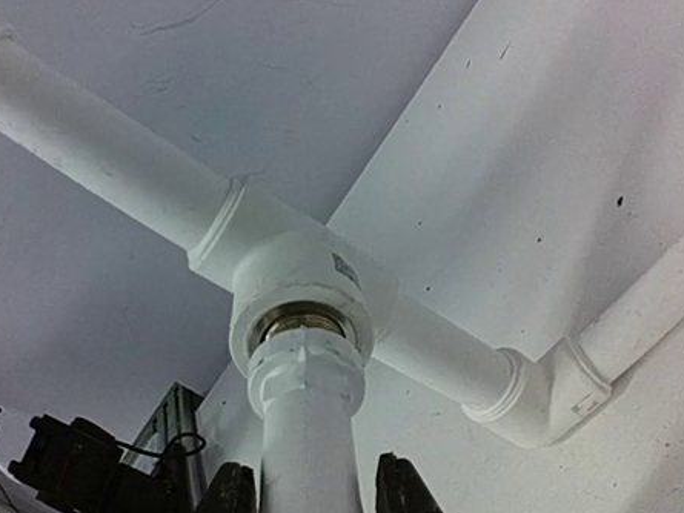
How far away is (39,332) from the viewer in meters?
0.573

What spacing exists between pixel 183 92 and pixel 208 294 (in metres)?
0.239

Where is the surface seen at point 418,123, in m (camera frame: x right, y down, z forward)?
(0.085, -0.144, 0.562)

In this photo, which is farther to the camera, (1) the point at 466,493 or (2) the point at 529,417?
(1) the point at 466,493

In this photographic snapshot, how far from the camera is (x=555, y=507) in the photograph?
19.7 centimetres

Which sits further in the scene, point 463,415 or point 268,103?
point 268,103

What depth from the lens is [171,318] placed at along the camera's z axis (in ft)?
2.021

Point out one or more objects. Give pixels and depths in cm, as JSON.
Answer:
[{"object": "white faucet", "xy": [306, 466], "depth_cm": 8.6}, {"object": "bottom T-fitting", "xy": [295, 287], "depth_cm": 13.0}]

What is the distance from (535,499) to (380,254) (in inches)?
11.32

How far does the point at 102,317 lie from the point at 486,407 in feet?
1.711

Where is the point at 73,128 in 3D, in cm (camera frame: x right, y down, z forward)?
(-7.7, -3.6, 13.6)

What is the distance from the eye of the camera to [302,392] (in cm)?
10.4

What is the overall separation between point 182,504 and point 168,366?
0.700 ft

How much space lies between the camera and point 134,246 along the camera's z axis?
0.584 metres

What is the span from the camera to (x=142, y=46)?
21.07 inches

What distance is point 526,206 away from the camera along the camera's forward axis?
0.331 m

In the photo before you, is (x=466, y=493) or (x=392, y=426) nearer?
(x=466, y=493)

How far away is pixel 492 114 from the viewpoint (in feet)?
1.424
